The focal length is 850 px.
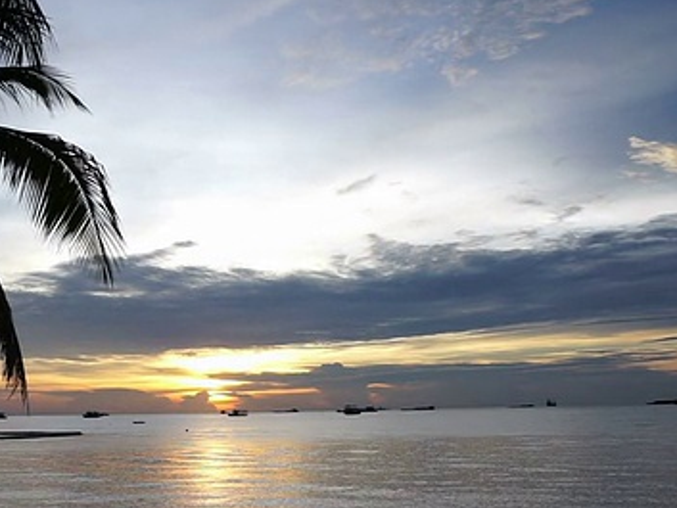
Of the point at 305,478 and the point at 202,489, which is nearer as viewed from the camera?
the point at 202,489

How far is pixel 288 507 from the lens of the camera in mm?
35779

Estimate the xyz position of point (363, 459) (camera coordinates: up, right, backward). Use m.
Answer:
(-17.95, 2.09, -74.29)

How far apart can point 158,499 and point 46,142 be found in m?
31.7

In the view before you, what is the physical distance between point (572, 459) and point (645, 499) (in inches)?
1270

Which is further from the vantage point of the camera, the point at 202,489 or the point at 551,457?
the point at 551,457

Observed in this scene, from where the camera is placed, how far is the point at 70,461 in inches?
2802

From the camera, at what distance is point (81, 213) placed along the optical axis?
10.6 metres

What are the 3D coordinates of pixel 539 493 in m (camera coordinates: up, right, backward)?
(-11.55, 9.57, -41.91)

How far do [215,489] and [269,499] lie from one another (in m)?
6.43

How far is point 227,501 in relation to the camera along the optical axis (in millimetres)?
38314

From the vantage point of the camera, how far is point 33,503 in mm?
34769

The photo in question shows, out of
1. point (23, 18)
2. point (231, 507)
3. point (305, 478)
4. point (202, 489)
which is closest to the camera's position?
point (23, 18)

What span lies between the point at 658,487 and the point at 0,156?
42.6 meters

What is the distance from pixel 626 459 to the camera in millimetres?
69875

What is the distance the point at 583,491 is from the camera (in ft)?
141

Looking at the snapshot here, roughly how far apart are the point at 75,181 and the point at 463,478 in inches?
1769

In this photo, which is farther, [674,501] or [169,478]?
[169,478]

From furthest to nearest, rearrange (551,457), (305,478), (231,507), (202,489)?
1. (551,457)
2. (305,478)
3. (202,489)
4. (231,507)

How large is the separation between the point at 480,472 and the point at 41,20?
171ft

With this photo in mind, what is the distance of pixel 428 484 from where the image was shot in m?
47.8

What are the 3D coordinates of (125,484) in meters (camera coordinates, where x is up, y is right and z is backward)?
(-13.38, -12.34, -47.71)

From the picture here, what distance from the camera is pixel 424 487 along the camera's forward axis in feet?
149
